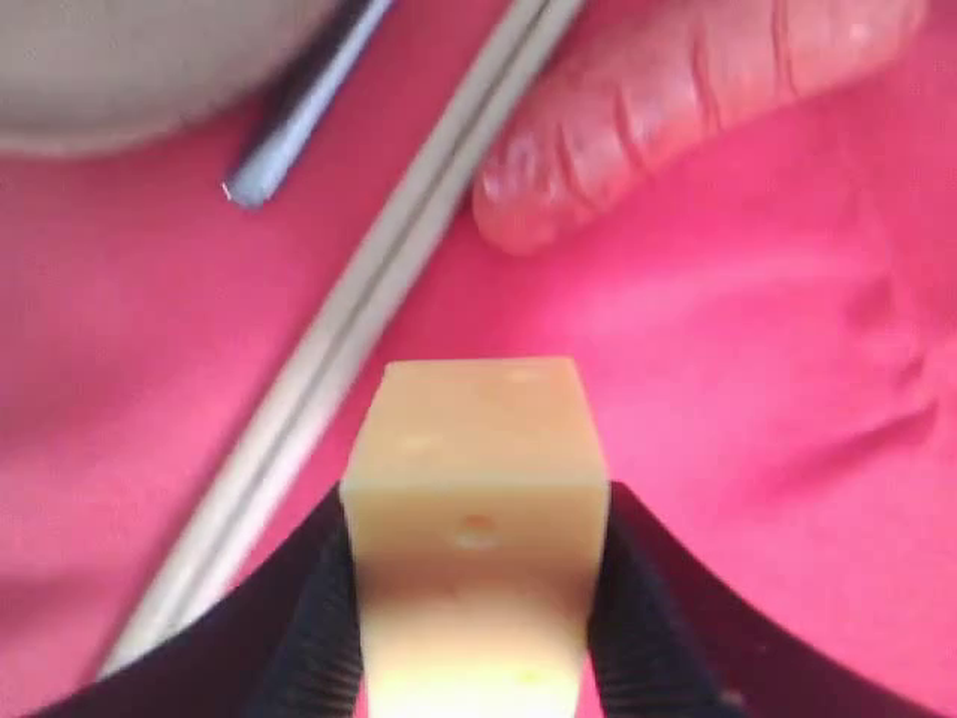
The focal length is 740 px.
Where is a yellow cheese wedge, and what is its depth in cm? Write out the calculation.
Position in the image: (473, 492)
Edge pixels: (350, 538), (603, 538)
Apparent size = 603 - 350 = 253 px
True size: about 3.2 cm
Depth = focal length * true size / apparent size = 740 * 3.2 / 253 = 9.4 cm
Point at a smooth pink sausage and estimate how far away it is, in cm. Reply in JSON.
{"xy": [693, 68], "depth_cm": 13.8}
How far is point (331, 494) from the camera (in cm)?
10.8
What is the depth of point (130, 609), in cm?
16.1
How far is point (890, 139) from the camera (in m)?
0.15
